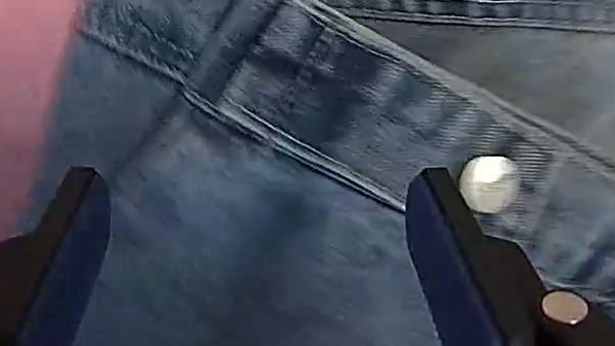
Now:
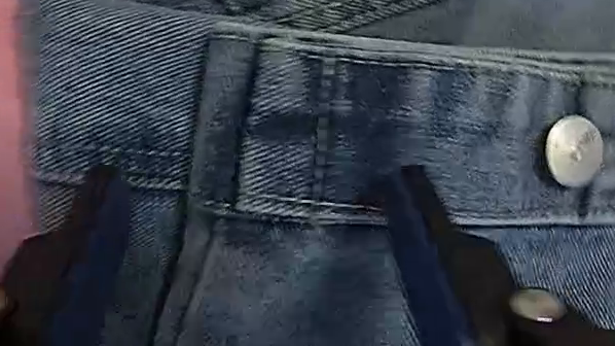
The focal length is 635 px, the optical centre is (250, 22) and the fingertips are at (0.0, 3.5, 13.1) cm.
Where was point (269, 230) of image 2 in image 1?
[232, 135]
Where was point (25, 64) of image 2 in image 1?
out of view
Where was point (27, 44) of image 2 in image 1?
out of view
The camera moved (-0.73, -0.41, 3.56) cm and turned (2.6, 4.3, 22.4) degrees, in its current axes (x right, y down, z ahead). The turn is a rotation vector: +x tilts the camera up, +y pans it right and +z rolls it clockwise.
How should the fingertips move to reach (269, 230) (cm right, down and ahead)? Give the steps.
In image 1: (232, 135)
Lens distortion: too large to triangulate
Depth ~ 13.0 cm
Right of the camera = (x - centre x) * depth / focal length = (269 - 250) * 13.0 / 635 = 0.4 cm
Down from the camera = (y - centre y) * depth / focal length = (230 - 22) * 13.0 / 635 = 4.3 cm
From the fingertips = (right, down, depth) - fingertips = (0.4, 4.3, 13.0) - (0.0, 3.5, 13.1) = (0.4, 0.8, -0.1) cm
Between the fingers? yes
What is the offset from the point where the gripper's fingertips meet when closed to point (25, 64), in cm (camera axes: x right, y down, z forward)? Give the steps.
In image 1: out of view, so can't triangulate
Depth ~ 13.9 cm
Right of the camera ~ -5.2 cm
Down from the camera ~ 1.0 cm
From the fingertips = (right, down, depth) - fingertips = (-5.2, 1.0, 13.9) - (0.0, 3.5, 13.1) = (-5.2, -2.5, 0.8) cm
Between the fingers? no
